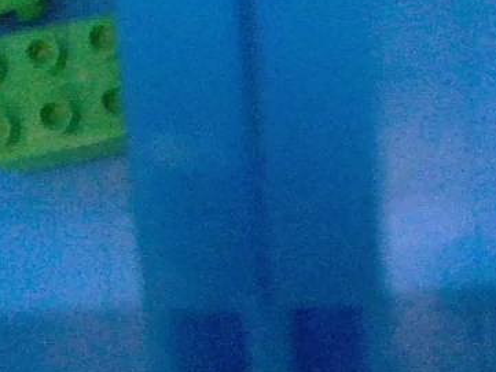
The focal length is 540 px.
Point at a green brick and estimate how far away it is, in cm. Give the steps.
Pixel: (41, 87)
Edges: (34, 31), (61, 164)
Size in pixels = √((61 - 34)² + (164 - 31)²) = 136 px
Actual size ≈ 3.4 cm
Distance from the camera = focal length · actual size / size in pixels = 540 · 3.4 / 136 = 13.5 cm
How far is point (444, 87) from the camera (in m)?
0.15
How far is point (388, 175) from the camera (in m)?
0.15
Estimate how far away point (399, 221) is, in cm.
15.2
